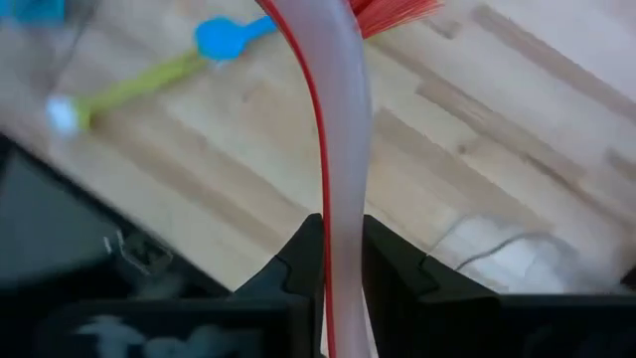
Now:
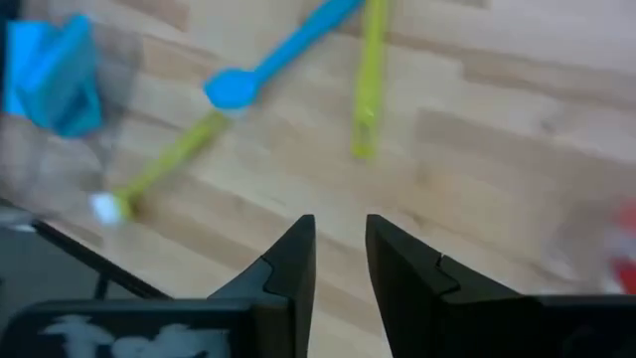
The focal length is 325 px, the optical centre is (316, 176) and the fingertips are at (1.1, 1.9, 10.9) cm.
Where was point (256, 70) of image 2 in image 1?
[247, 26]
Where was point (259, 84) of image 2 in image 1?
[247, 41]
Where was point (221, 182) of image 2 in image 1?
[189, 119]
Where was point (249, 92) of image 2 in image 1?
[237, 49]
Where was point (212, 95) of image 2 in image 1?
[201, 41]
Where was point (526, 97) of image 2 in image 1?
[457, 124]
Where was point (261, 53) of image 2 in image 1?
[254, 9]
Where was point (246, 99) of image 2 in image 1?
[234, 55]
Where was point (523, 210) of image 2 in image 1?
[429, 204]
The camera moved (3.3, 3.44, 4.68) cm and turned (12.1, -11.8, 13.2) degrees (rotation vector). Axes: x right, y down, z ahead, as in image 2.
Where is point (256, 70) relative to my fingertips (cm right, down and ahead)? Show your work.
Same point in image 1: (247, 26)
Lens distortion: small
With the camera's turn undone = (247, 26) rotated by (-12.1, 11.8, -13.2) degrees = (295, 116)
Parallax in y = 116 - 70 = 46 px
Pixels from centre = 116 - 176 = -60 px
Depth = (focal length × move down - pixels from centre × move ahead) / parallax = (325 × 3.44 - (-60) × 4.68) / 46 = (1118 - (-280.8)) / 46 = 1398.8 / 46 = 30.4 cm
Right of the camera = (x - centre x) × depth / focal length = (256 - 316) × 30.4 / 325 = -5.6 cm
Down from the camera = (y - centre y) × depth / focal length = (70 - 176) × 30.4 / 325 = -9.9 cm
From the fingertips = (right, down, depth) - fingertips = (-5.6, -9.9, 30.4) - (1.1, 1.9, 10.9) = (-6.7, -11.8, 19.5) cm
Between the fingers? no
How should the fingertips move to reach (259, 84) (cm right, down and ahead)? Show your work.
Same point in image 1: (247, 41)
Lens distortion: small
With the camera's turn undone = (247, 41) rotated by (-12.1, 11.8, -13.2) degrees = (298, 128)
Parallax in y = 128 - 84 = 44 px
Pixels from centre = 128 - 176 = -48 px
Depth = (focal length × move down - pixels from centre × move ahead) / parallax = (325 × 3.44 - (-48) × 4.68) / 44 = (1118 - (-224.64)) / 44 = 1342.64 / 44 = 30.5 cm
Right of the camera = (x - centre x) × depth / focal length = (259 - 316) × 30.5 / 325 = -5.3 cm
Down from the camera = (y - centre y) × depth / focal length = (84 - 176) × 30.5 / 325 = -8.6 cm
From the fingertips = (right, down, depth) - fingertips = (-5.3, -8.6, 30.5) - (1.1, 1.9, 10.9) = (-6.4, -10.5, 19.6) cm
Between the fingers? no
